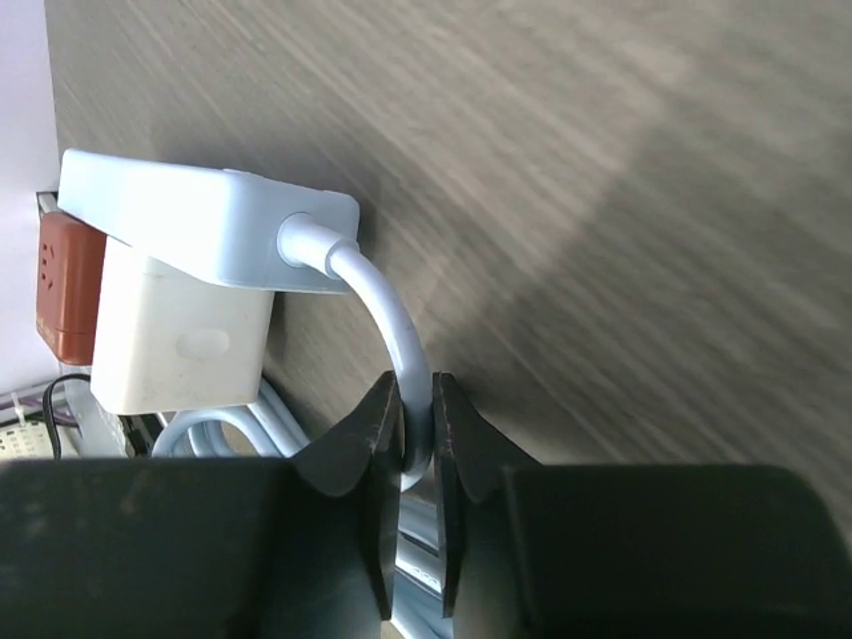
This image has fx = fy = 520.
Splitting the photo down the middle, which half would be wrong to throw away if the strip near 187,220 is needed, left or right?
[1] left
[2] right
Answer:
[1]
When the gripper slides sideways to push the strip near 187,220, which side of the gripper leads, right or left, from the camera's view?
[1] right
[2] left
Answer:
[2]
Taking the top-left corner as the origin, which would have the maximum y pixel coordinate, the strip near 187,220 or the white plug near 180,340?
[1] the white plug
[2] the strip
Answer:
[1]
Which edge of the white plug near 180,340, right or left as the camera sees it, should a person grab to hold it at the end nearest the gripper?
[1] left
[2] right
Answer:
[2]
